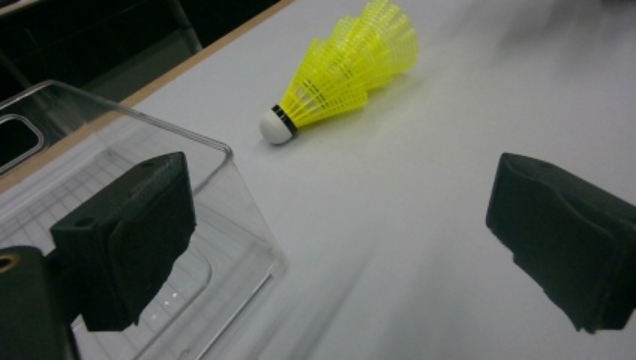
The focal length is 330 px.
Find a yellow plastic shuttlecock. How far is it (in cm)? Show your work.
Location: (351, 63)
Opposite edges: (261, 131), (409, 20)
Size in pixels = √((409 − 261)² + (131 − 20)²) = 185 px
Actual size ≈ 14.9 cm
Depth = focal length × actual size / size in pixels = 330 × 14.9 / 185 = 26.6 cm
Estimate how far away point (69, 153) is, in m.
0.324
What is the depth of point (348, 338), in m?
0.144
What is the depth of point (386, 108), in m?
0.264
